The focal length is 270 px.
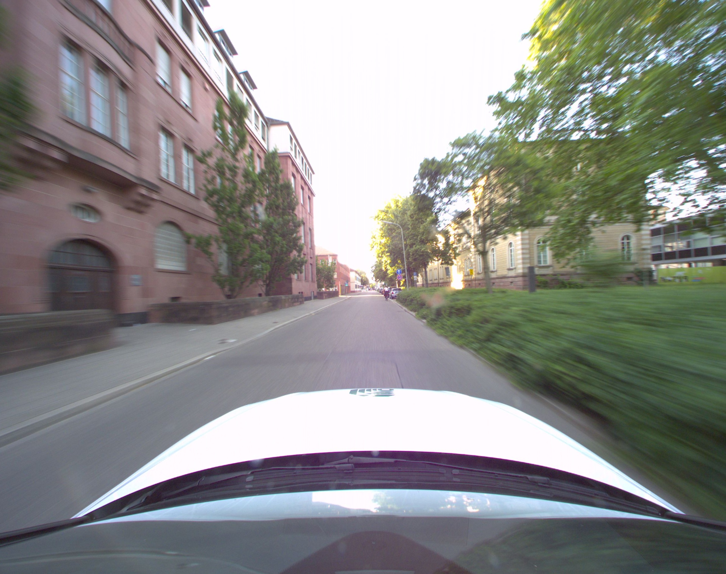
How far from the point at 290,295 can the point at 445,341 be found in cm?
1772

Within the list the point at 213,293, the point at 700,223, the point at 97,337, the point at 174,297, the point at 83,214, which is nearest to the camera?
the point at 97,337

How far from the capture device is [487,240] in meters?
15.4

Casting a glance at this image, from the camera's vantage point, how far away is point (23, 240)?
7730mm

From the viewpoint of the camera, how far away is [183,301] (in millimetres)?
14040

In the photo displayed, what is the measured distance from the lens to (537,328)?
14.2ft

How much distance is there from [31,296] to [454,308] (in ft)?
42.3

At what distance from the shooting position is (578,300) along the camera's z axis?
516cm

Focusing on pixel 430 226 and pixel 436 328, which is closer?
pixel 436 328

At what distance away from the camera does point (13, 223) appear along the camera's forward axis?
24.6 feet

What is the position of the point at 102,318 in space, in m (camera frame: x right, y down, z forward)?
(-6.75, 0.84, 6.91)

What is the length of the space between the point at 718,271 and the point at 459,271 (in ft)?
113

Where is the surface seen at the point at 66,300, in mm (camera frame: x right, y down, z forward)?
(-9978, 505, 8998)

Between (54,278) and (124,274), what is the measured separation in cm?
214

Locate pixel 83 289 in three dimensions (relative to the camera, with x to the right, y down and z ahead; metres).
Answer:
(-10.05, 0.13, 9.60)

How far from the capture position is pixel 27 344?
5386 mm

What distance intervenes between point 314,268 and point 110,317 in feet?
98.5

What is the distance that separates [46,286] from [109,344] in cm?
362

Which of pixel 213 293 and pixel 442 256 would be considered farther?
pixel 442 256

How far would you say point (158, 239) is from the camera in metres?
12.9

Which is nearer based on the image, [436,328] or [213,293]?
[436,328]

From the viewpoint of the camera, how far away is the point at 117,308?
422 inches

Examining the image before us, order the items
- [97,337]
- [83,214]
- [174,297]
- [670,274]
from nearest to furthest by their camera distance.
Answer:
[97,337], [83,214], [174,297], [670,274]
